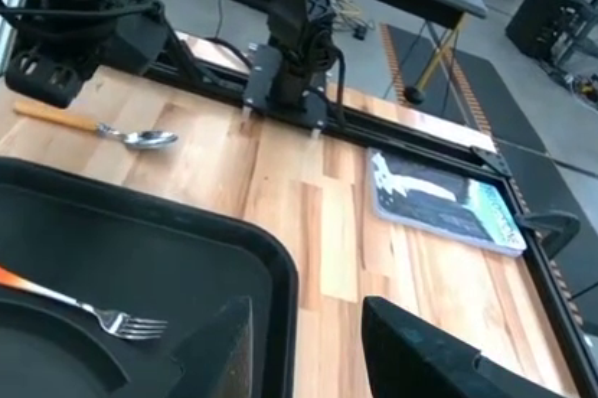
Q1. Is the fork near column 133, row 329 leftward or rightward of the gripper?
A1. left

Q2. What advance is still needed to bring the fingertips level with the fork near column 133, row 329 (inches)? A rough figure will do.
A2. roughly 9 inches

